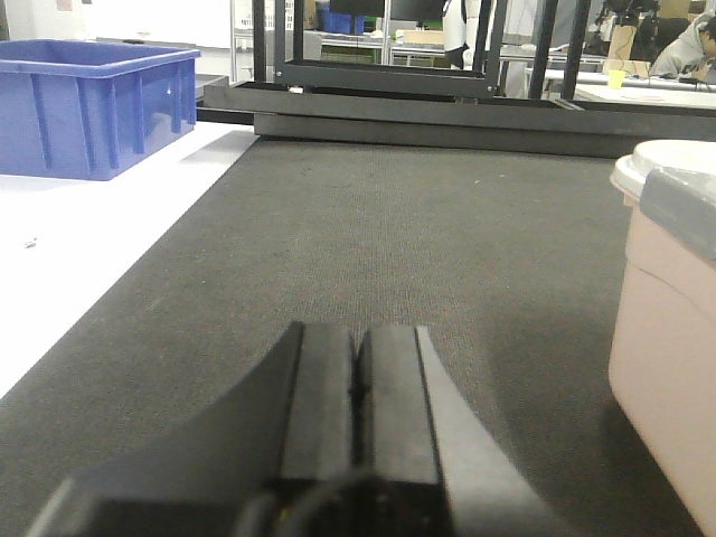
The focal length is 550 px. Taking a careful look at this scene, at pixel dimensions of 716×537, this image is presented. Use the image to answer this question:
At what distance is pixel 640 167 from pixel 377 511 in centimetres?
29.2

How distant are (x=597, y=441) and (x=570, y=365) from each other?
77 mm

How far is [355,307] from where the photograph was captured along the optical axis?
435 mm

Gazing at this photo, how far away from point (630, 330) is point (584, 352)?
85 mm

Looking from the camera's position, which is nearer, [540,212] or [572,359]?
[572,359]

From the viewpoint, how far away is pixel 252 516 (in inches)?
2.19

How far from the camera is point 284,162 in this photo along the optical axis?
0.892m

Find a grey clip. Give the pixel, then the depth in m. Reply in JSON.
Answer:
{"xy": [678, 207], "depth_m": 0.250}

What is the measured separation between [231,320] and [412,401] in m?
0.340

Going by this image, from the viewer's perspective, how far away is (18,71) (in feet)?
2.467

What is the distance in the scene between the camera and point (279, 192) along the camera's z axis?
0.746m

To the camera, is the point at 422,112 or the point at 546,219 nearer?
the point at 546,219

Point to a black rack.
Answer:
(379,78)

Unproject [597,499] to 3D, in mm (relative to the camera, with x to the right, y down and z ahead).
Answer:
(121, 123, 267)

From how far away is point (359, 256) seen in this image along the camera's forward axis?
535 millimetres

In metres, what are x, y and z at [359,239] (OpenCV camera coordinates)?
(0.016, -0.005, 0.579)

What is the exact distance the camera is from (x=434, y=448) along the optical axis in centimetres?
7.6

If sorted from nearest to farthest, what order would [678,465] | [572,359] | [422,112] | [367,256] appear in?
[678,465], [572,359], [367,256], [422,112]

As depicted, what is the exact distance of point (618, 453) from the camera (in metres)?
0.295
